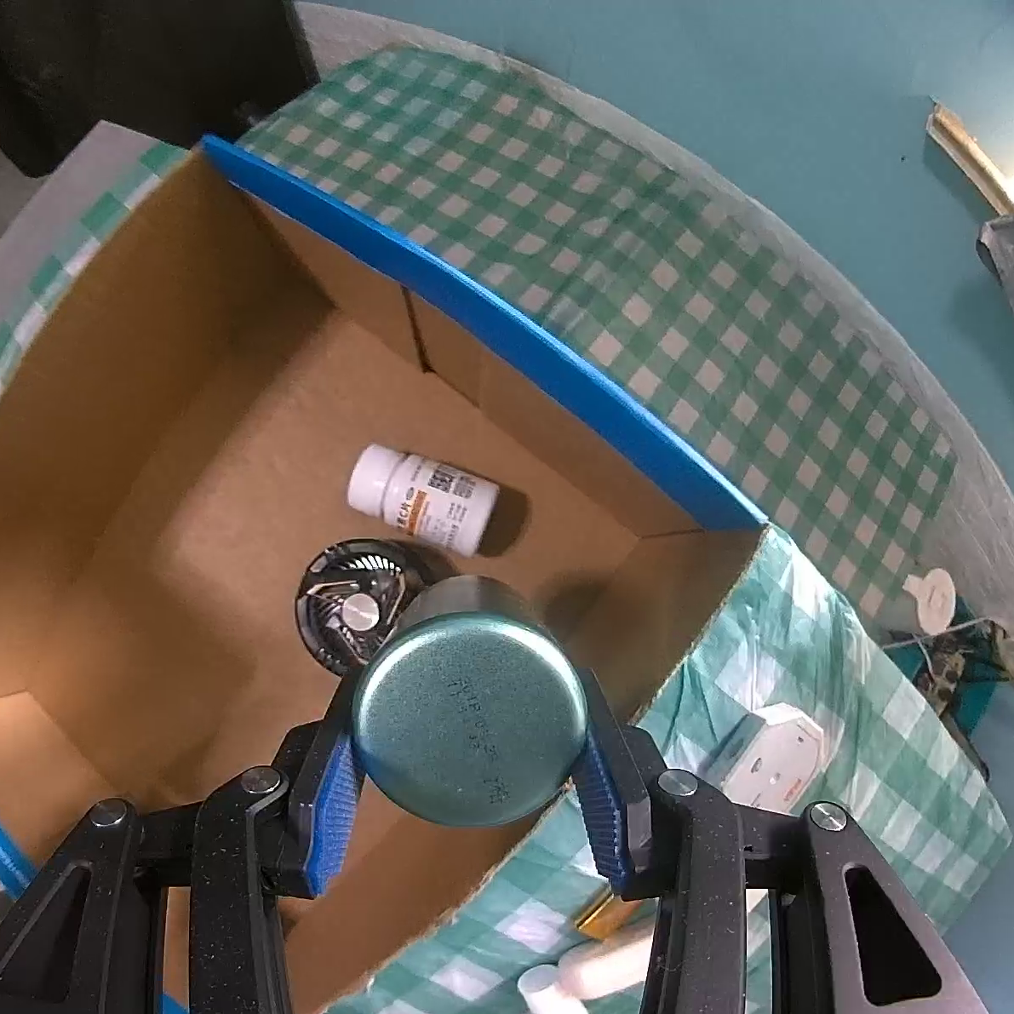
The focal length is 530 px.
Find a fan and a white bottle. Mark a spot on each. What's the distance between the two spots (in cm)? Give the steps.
Fan: at (359, 586), depth ≈ 20.6 cm
White bottle: at (439, 505), depth ≈ 20.2 cm
Difference in the image plane ≈ 4.5 cm
Depth difference = 20.6 - 20.2 = 0.4 cm
Total distance = √(difference in the image plane² + depth difference²) = √(4.5² + 0.4²) = 4.5 cm
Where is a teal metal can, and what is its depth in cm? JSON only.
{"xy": [468, 708], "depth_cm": 9.0}
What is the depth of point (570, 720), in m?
0.090
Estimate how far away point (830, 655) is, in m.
0.228
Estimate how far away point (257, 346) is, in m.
0.237
